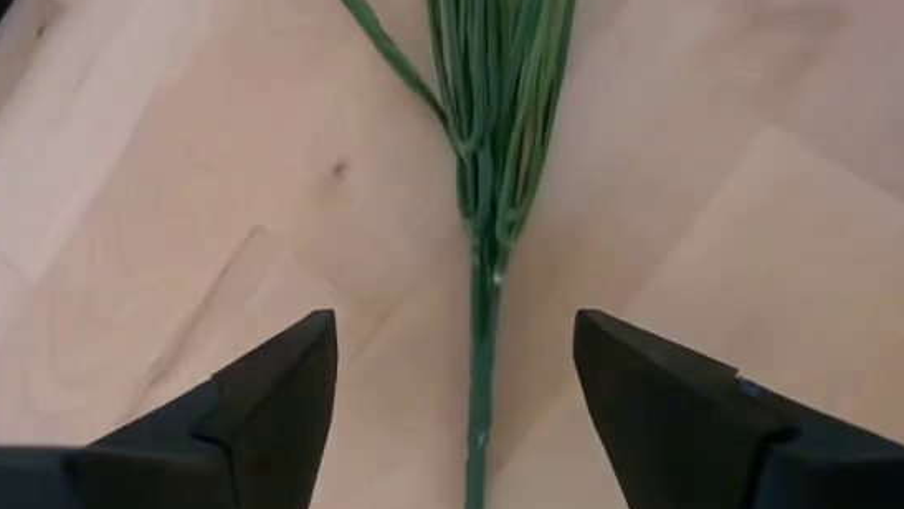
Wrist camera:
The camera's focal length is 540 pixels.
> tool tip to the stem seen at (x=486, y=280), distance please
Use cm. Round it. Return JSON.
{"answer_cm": 3}
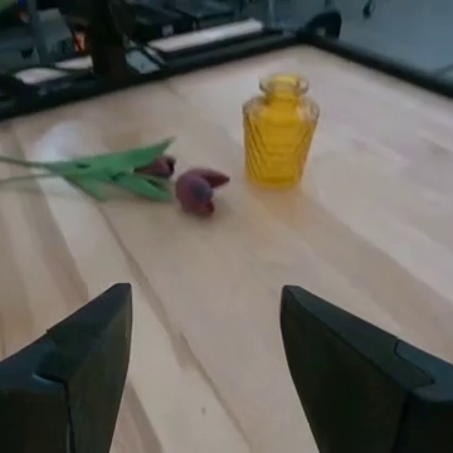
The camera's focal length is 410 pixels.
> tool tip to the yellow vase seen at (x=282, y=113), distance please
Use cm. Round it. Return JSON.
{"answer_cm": 31}
